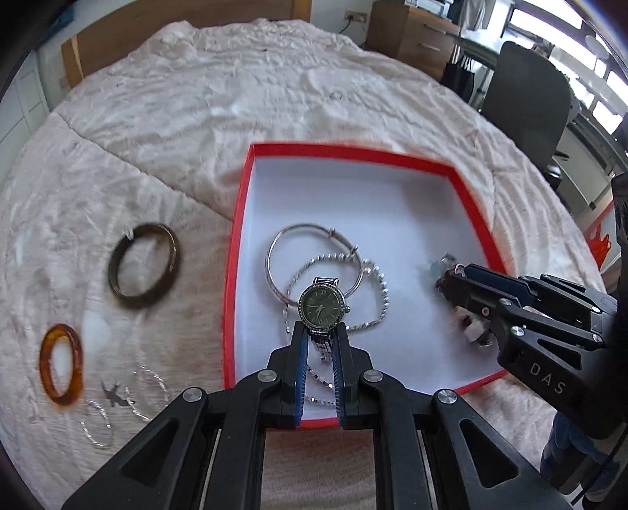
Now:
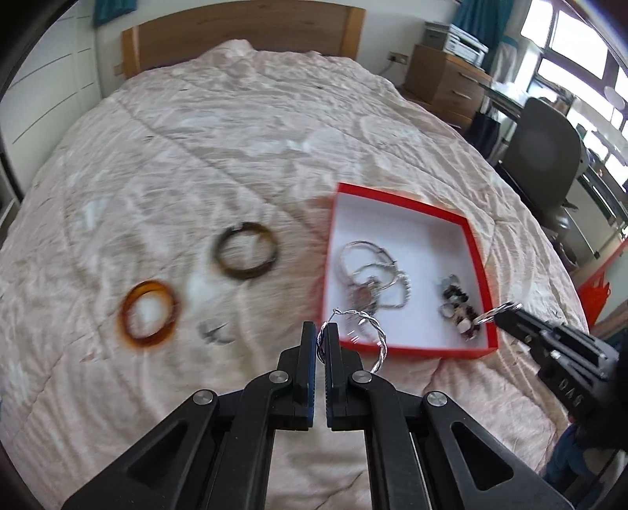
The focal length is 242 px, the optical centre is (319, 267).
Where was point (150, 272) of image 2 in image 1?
[57, 312]
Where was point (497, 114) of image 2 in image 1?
[471, 63]
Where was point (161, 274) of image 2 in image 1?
[65, 314]
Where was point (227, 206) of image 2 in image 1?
[127, 208]
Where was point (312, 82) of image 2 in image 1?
[256, 47]
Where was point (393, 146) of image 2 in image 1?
[351, 94]
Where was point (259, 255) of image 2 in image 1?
[155, 269]
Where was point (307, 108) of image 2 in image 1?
[245, 71]
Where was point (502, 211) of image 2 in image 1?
[498, 160]
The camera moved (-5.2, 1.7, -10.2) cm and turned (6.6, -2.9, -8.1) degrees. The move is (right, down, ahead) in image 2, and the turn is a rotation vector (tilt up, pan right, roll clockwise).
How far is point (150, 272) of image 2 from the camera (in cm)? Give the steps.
Match in image 1: (57, 312)
Lens distortion: too large to triangulate
Depth by eye: about 23.3 cm
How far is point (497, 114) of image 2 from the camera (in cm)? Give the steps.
Match in image 1: (471, 63)
Lens distortion: too large to triangulate
Depth by eye: about 108.4 cm
